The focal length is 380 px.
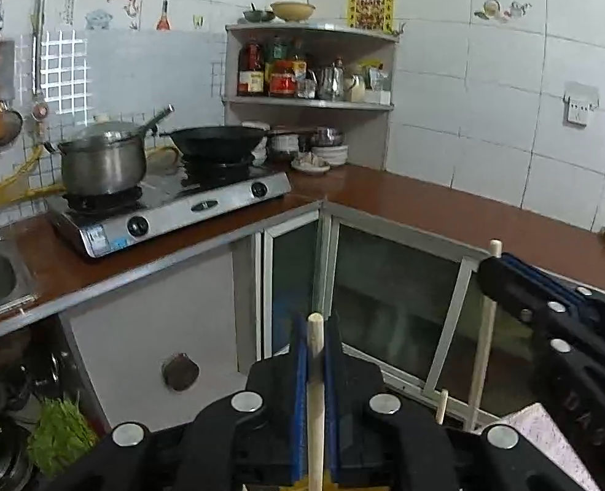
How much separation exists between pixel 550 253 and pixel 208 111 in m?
1.405

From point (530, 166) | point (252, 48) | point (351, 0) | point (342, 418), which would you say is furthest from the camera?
point (351, 0)

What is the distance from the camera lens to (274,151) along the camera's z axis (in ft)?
5.628

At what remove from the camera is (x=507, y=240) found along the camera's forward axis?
3.468ft

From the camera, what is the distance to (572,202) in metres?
1.234

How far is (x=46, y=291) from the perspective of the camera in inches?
26.30

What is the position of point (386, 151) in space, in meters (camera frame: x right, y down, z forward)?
(0.390, -0.439, 1.713)

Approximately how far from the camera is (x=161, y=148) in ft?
4.329

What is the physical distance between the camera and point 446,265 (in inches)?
43.27

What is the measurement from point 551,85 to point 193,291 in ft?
4.887

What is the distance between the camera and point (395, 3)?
1.432 meters

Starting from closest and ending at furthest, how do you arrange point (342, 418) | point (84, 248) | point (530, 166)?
point (342, 418), point (84, 248), point (530, 166)

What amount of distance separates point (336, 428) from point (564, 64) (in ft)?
5.261

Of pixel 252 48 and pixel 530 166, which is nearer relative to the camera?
pixel 530 166

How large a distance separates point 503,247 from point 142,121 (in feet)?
4.284

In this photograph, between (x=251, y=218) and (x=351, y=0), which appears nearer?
(x=251, y=218)

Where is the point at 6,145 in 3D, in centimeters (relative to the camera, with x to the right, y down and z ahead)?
(-91.9, -30.0, 87.8)

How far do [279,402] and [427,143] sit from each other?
1.668 metres

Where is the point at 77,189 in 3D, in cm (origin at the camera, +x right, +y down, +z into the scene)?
(-57.7, -14.0, 84.3)

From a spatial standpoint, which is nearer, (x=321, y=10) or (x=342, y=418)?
(x=342, y=418)

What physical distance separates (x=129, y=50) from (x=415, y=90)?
3.896 feet

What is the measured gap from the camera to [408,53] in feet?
4.874

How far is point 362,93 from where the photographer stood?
1.521 metres
